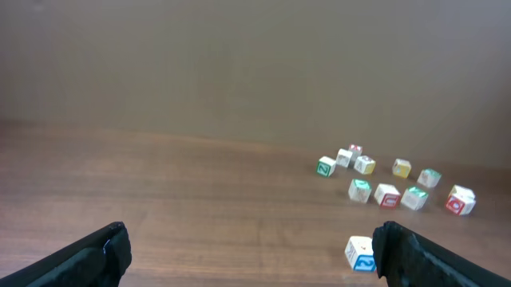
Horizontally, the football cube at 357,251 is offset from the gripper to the right.
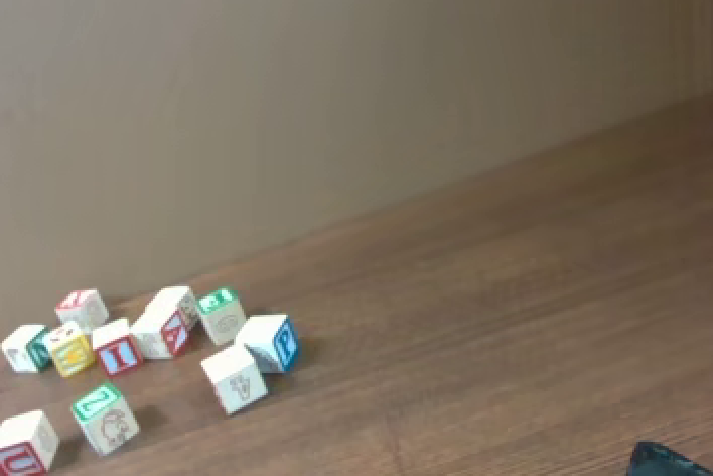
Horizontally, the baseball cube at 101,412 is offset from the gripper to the left.
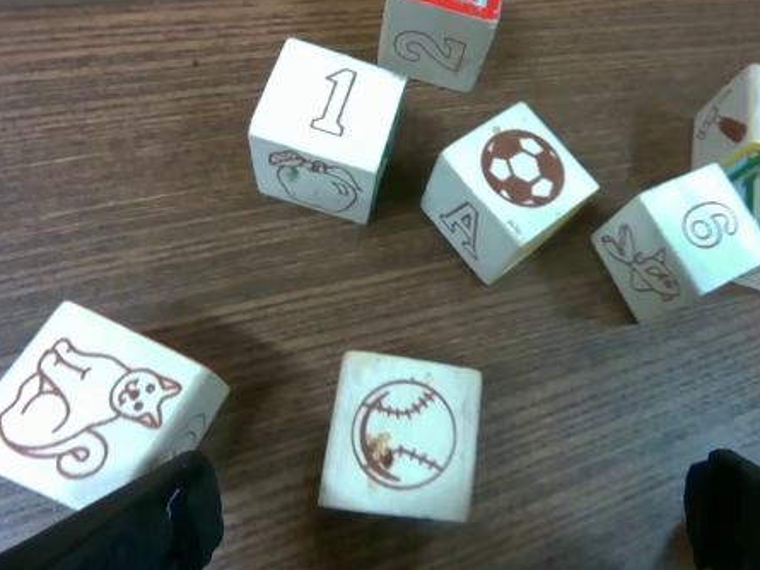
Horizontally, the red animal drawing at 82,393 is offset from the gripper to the left.
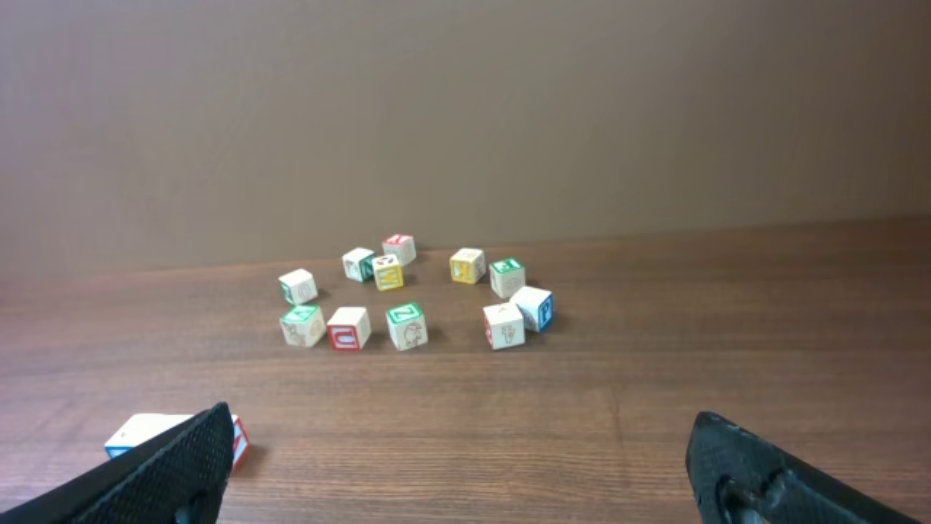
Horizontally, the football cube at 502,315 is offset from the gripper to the right.
